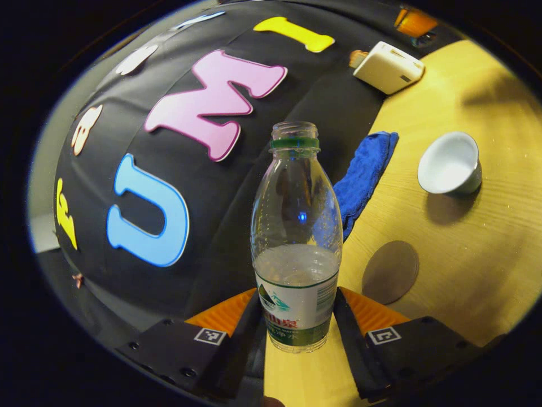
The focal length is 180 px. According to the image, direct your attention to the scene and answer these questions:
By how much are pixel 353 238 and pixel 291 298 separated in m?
0.231

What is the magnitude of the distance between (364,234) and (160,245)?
1.699ft

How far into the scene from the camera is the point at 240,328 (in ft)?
0.249

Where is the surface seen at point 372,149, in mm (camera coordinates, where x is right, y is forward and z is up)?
(222, 346, 140)

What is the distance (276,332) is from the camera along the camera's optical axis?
0.324ft

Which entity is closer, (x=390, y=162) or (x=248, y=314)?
(x=248, y=314)

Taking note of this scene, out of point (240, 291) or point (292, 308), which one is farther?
point (240, 291)

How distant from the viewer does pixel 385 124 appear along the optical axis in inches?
14.96

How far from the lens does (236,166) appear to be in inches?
17.15

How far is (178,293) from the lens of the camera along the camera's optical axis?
516mm

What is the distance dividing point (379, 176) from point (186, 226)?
18.57 inches

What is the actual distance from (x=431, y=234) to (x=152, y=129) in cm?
62.1

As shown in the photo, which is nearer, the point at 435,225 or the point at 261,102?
the point at 435,225

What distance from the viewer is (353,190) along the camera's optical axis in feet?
1.140

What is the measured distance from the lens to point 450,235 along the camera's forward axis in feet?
0.331

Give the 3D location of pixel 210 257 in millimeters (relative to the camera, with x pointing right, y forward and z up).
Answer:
(-179, 488, -173)

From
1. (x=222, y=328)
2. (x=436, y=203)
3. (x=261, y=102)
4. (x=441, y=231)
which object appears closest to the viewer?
(x=222, y=328)

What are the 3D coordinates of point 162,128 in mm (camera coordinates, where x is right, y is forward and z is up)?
(-301, 390, 226)

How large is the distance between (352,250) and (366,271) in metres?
0.064

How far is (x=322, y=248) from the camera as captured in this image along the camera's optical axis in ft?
0.294

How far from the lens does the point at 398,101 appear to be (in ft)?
1.152

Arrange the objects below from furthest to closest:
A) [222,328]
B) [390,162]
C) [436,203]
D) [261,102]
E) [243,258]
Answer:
[243,258] > [261,102] > [390,162] > [436,203] > [222,328]

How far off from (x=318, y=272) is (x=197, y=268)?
0.511 m
